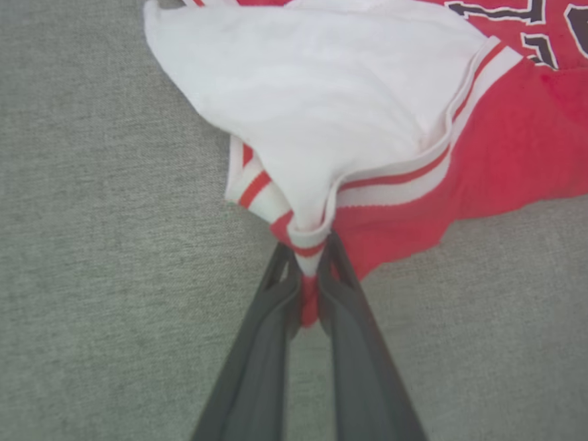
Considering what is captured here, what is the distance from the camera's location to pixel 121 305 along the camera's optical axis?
13.5 centimetres

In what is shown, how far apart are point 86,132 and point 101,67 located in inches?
1.38

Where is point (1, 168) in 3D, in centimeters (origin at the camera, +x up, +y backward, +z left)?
(2.2, -14.4, 12.4)

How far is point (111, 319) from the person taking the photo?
133 millimetres

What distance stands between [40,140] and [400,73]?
158 mm

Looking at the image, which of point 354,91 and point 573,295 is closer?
point 354,91

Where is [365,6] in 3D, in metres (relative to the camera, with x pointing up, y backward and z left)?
(0.096, -0.140, -0.032)

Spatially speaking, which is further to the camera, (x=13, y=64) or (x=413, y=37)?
(x=13, y=64)

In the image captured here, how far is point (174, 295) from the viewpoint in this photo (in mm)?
136

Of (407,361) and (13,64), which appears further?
(13,64)

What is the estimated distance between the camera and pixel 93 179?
144 mm

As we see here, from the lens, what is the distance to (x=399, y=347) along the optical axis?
0.14 meters

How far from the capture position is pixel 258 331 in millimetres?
69

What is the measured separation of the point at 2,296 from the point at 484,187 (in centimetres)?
20.3

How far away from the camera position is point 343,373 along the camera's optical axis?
0.06 m

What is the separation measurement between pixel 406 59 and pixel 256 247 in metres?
0.10

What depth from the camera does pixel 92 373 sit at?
0.13 meters

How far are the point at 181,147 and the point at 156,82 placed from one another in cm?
3.6

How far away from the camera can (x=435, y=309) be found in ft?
0.46

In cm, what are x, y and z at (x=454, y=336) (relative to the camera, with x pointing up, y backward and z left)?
(-5.2, -14.0, -7.2)

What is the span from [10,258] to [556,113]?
247 millimetres
